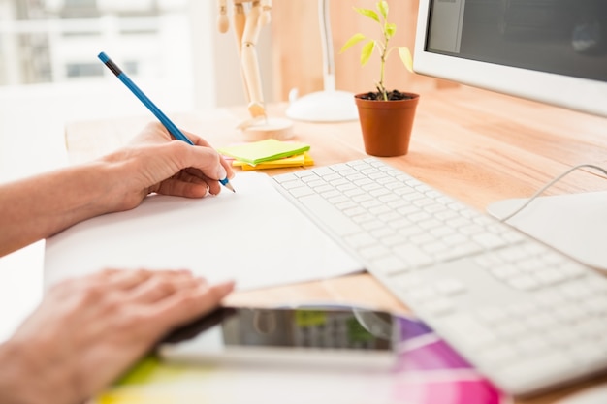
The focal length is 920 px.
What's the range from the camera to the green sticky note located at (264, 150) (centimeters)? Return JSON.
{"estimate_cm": 86.4}
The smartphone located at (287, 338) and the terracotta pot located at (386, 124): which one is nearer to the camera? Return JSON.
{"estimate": "smartphone"}
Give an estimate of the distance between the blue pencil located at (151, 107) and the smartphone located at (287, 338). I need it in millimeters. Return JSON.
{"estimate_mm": 323}
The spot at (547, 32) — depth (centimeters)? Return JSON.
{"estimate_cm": 69.1}
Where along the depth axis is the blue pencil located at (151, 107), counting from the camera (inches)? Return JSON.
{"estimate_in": 30.6}
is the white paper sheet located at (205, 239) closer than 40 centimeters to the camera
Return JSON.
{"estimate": false}
